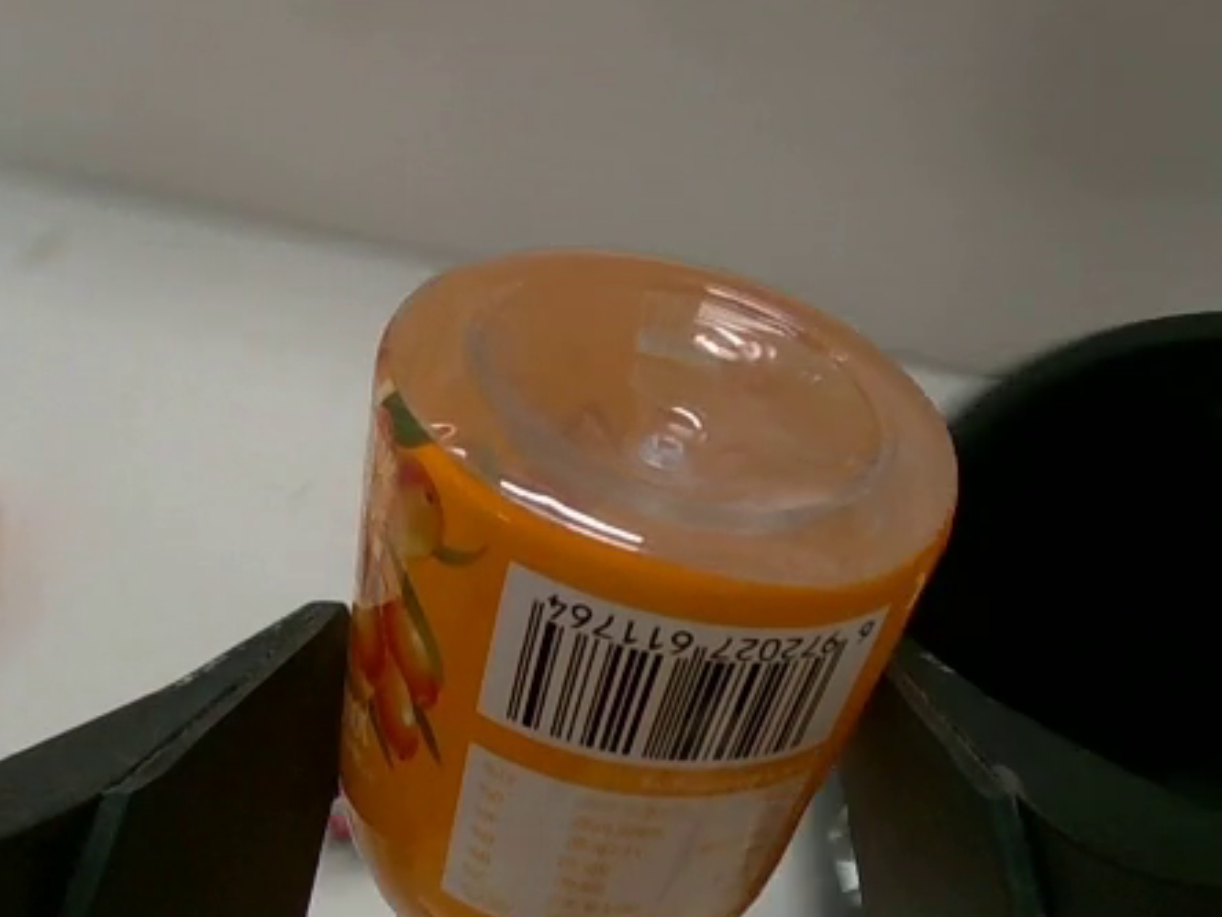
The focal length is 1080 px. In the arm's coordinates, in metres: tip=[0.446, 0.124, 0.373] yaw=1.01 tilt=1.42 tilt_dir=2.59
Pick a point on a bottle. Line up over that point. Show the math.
Bottle: pixel (659, 499)
Where the gripper would land: (593, 643)
Gap right in the picture ~ 0.012 m
Gap up in the picture ~ -0.013 m (measured in the arm's xy plane; from this camera angle, the point appears above the landing spot)
Picture right, in the arm's axes = (cos(yaw), sin(yaw)) = (cos(1.01), sin(1.01)) = (0.532, 0.847)
Picture up, in the arm's axes = (-sin(yaw), cos(yaw)) = (-0.847, 0.532)
Move = gap right * picture right + gap up * picture up = 0.012 * (0.532, 0.847) + (-0.013) * (-0.847, 0.532) = (0.017, 0.003) m
Goal = tip + move = (0.446, 0.124) + (0.017, 0.003) = (0.463, 0.127) m
Length of the move = sqrt(0.017**2 + 0.003**2) = 0.017 m
Lined up before the move (within 0.02 m)? 0.017 < 0.02, so yes
